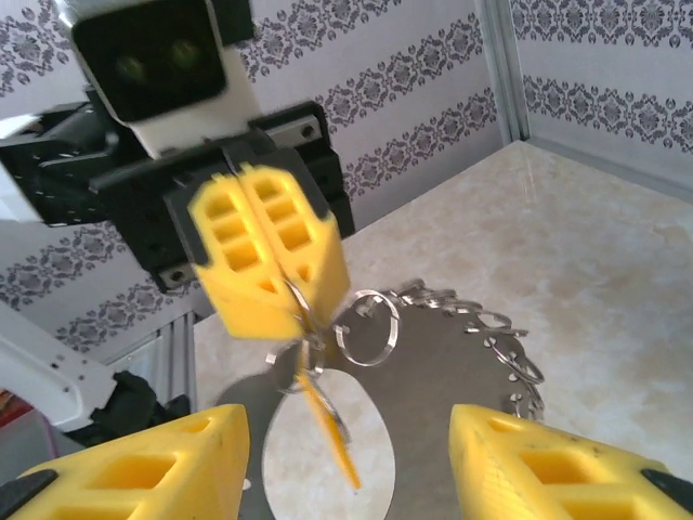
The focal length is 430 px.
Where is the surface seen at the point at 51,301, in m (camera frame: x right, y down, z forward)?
(-0.510, 0.064, 0.729)

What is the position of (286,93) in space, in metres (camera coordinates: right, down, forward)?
(-0.098, -0.277, 0.690)

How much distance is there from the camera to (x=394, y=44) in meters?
0.707

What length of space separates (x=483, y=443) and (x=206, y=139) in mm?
162

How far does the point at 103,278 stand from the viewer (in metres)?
0.737

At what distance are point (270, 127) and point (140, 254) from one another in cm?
7.9

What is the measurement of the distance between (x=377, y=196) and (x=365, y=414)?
45.9cm

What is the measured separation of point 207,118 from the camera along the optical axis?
0.177 m

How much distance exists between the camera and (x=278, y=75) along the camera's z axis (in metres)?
0.673

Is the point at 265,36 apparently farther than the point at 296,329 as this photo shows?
Yes

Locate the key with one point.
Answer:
[325, 428]

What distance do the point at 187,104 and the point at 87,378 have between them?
0.404 metres

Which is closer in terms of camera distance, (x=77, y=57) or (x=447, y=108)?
(x=77, y=57)

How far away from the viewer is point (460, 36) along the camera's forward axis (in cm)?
73.5

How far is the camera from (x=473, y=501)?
79 mm

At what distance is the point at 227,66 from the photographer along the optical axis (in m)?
0.160

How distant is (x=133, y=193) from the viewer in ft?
0.543

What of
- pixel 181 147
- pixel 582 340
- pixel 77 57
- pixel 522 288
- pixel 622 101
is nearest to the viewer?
pixel 77 57
